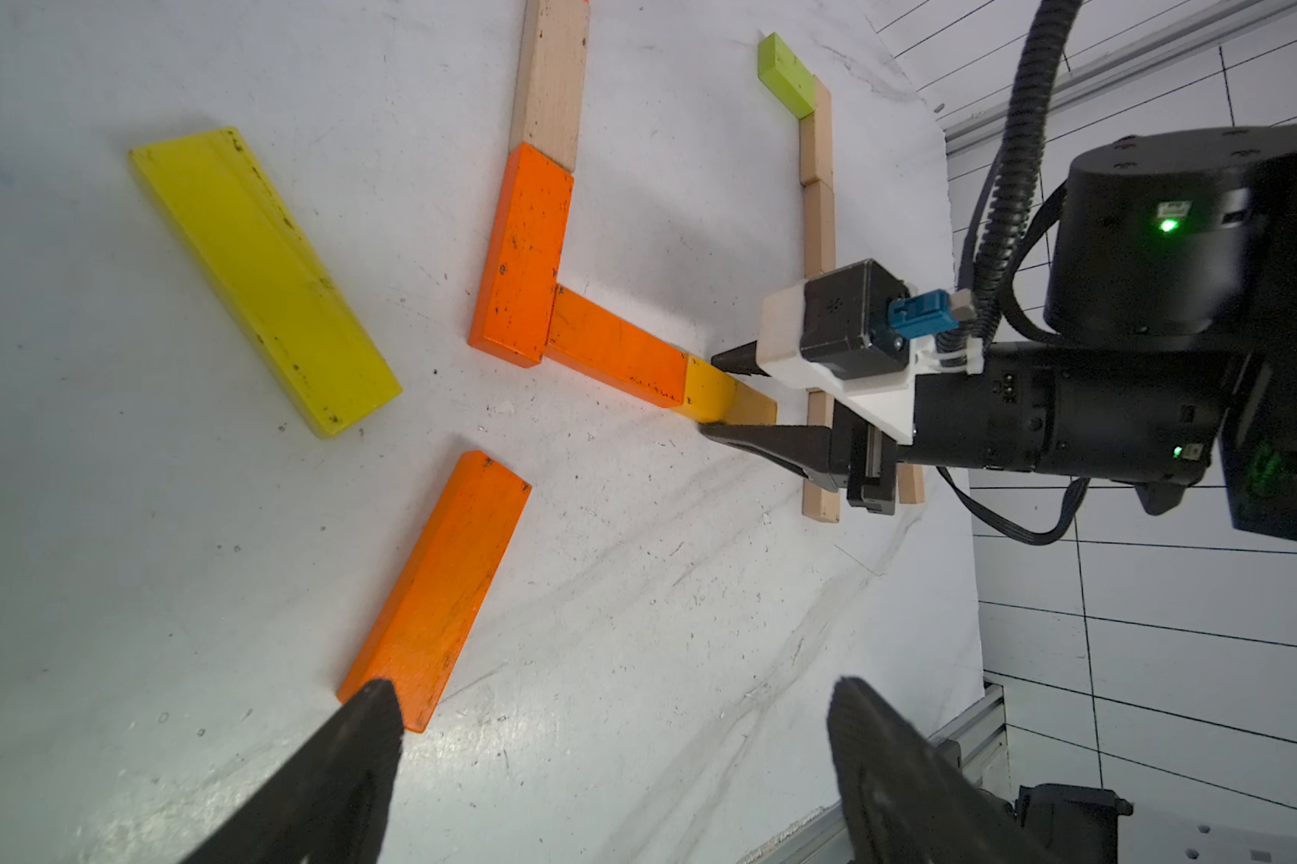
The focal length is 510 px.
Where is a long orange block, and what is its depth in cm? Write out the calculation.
Location: (433, 604)
Edges: (403, 572), (478, 612)
Size in the image = √((478 − 403)² + (612 − 572)²) = 85 px
True size ≈ 3.0 cm
Depth = focal length × true size / size in the image = 510 × 3.0 / 85 = 18.0 cm
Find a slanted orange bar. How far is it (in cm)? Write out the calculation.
Location: (595, 342)
Edges: (601, 381), (630, 324)
Size in the image = √((630 − 601)² + (381 − 324)²) = 64 px
True size ≈ 3.3 cm
Depth = focal length × true size / size in the image = 510 × 3.3 / 64 = 26.3 cm
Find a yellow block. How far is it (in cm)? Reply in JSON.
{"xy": [226, 209], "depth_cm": 14.7}
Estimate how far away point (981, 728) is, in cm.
58.2
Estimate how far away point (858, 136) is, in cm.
51.1
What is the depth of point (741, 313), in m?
0.34
